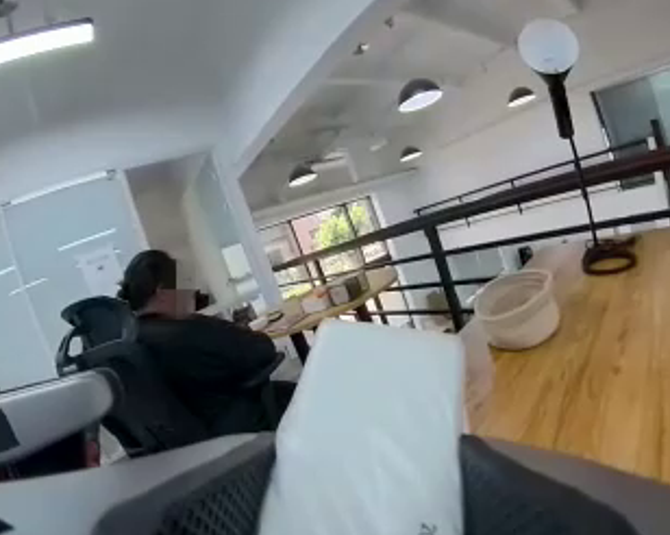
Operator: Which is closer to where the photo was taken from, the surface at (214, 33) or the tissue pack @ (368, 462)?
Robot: the tissue pack @ (368, 462)
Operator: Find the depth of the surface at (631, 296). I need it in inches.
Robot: 21.3in
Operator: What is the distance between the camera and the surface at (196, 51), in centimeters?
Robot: 326.1cm
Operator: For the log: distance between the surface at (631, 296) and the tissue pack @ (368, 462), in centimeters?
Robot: 76.8cm
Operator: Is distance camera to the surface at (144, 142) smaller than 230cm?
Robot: no
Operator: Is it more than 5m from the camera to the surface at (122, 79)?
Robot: no
